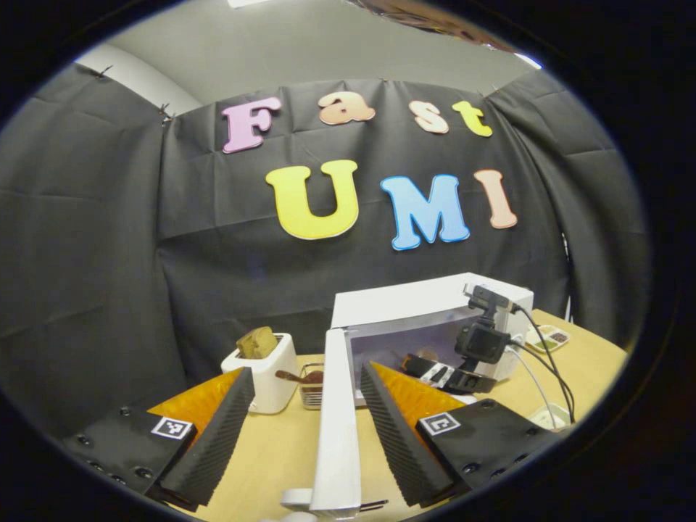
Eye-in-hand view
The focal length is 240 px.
Can you tell how far point (x=220, y=308) is from the camera?
It's about 72.6 centimeters away.
What is the depth value of point (x=106, y=301)?
39.7 centimeters.
Camera-to-point (x=179, y=299) range?
Roughly 68.4 centimeters from the viewpoint.
How much extra depth does point (x=245, y=267) have over point (x=279, y=399)?
Roughly 31.9 centimeters.
How far does point (x=374, y=193) lie from the point of view of this shot?
Roughly 84.7 centimeters.
From where this photo was taken, how far away is point (x=171, y=380)?
Somewhere near 55.7 centimeters.
